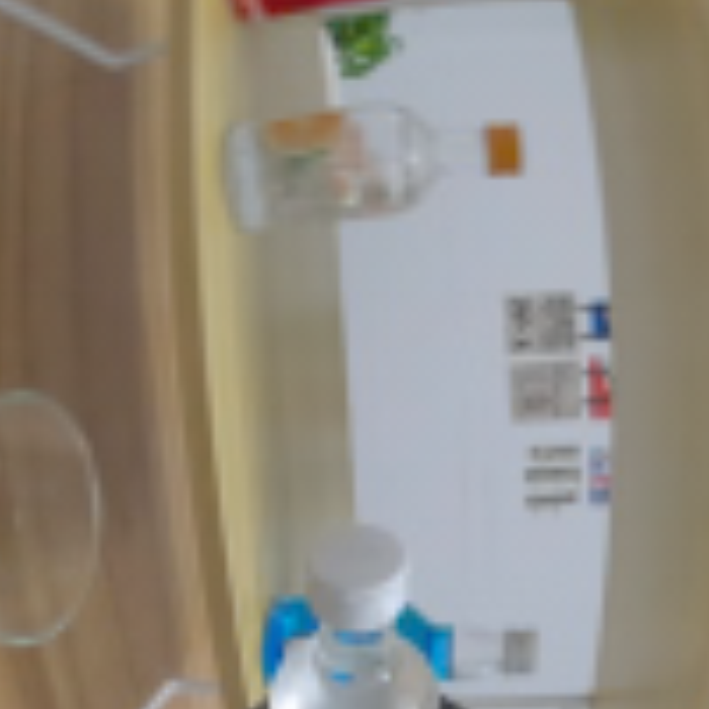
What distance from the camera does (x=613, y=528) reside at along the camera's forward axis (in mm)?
335

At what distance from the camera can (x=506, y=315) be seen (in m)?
1.958

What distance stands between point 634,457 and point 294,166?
0.222 metres

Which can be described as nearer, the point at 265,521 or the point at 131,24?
the point at 265,521

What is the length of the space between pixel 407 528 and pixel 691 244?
6.501ft

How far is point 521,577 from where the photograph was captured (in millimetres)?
2004

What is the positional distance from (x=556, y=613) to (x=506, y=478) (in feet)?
1.798

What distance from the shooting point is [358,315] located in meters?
2.048

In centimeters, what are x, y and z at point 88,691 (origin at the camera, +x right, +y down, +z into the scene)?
(-16.6, 20.7, 31.9)

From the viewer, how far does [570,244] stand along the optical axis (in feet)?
6.241

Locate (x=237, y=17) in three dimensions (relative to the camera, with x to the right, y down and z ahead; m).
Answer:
(-0.044, -0.132, 0.213)

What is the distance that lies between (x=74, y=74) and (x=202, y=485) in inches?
12.43

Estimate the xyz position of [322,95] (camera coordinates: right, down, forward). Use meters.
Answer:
(-0.019, -0.160, 0.359)

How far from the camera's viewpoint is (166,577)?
0.441 metres

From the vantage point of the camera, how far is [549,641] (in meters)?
2.003

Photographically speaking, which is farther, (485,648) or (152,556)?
(152,556)

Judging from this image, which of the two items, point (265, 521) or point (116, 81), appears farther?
point (116, 81)

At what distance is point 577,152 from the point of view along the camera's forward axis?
6.142ft

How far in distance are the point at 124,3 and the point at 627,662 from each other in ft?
1.832

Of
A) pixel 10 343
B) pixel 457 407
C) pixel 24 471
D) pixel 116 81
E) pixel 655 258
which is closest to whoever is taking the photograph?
pixel 24 471

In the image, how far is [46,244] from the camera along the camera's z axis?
0.330 metres

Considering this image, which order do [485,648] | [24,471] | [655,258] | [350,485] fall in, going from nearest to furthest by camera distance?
[24,471], [485,648], [655,258], [350,485]

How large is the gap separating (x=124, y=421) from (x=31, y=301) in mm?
121
